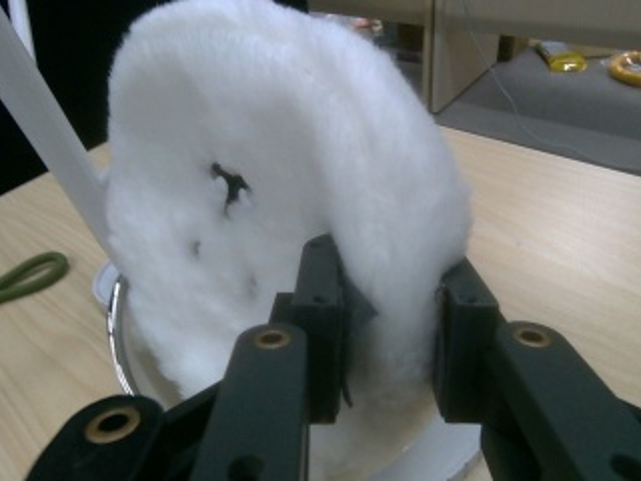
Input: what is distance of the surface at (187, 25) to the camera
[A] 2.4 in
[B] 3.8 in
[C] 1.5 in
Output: B
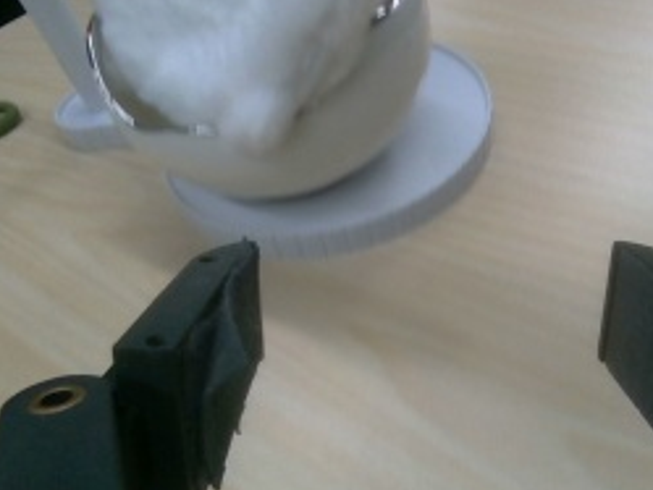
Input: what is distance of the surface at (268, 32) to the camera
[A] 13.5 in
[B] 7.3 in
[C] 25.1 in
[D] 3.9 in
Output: B
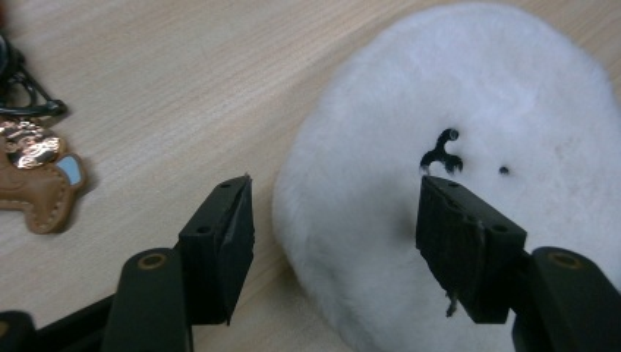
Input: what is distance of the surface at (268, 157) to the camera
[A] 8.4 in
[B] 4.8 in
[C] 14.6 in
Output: B
